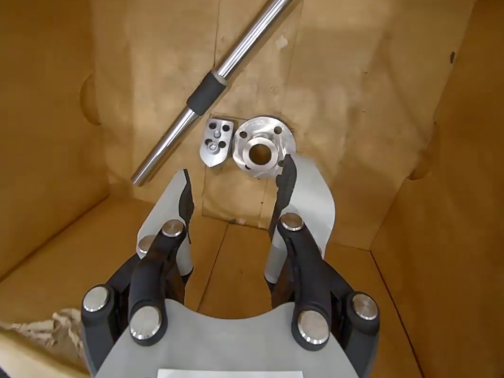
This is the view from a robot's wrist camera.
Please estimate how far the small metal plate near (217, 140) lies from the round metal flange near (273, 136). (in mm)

47 millimeters

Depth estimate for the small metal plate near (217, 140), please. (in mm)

193 millimeters

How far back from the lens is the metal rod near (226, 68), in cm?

17.3 centimeters

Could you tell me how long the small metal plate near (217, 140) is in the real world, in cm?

4.3 centimeters

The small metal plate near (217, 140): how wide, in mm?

24 millimeters

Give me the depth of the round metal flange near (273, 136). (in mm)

187 millimeters

